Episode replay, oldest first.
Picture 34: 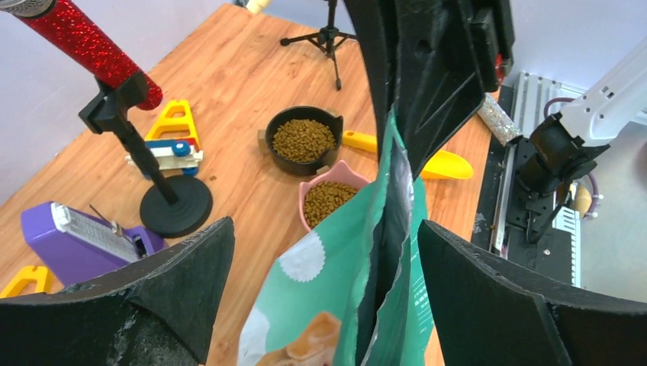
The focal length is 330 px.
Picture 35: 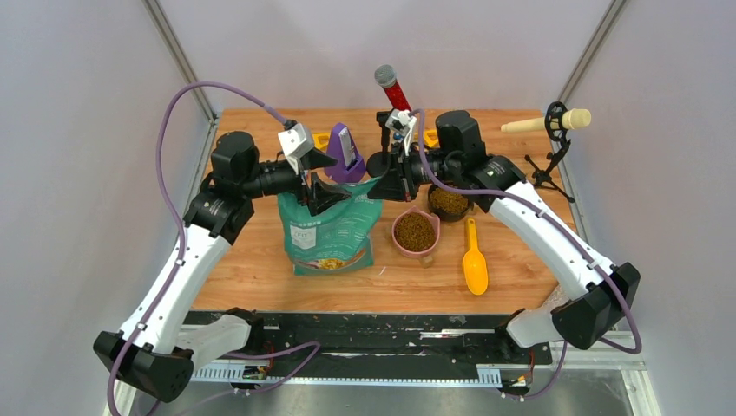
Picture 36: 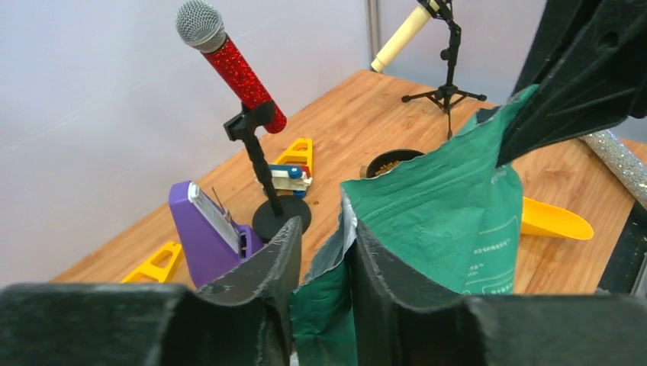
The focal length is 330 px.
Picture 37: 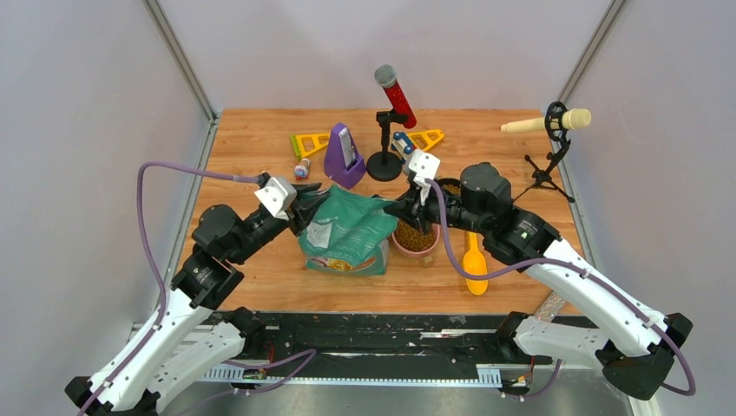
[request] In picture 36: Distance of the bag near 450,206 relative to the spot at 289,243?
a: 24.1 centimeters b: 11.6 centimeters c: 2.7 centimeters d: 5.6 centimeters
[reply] b
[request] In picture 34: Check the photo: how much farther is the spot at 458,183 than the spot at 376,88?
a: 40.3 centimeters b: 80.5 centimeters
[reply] a
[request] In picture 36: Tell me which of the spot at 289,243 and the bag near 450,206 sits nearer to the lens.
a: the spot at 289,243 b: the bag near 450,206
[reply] a
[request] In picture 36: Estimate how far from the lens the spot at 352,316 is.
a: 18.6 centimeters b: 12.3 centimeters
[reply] b
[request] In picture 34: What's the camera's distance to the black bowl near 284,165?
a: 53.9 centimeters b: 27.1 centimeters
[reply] a
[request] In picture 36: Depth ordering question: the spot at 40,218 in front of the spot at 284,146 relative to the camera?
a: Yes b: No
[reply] a
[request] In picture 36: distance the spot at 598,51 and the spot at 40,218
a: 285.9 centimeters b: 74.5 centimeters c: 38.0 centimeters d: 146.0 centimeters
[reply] b
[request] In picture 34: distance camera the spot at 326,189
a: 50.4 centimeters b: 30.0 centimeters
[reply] a
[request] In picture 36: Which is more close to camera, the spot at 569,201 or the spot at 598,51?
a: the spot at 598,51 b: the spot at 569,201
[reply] a
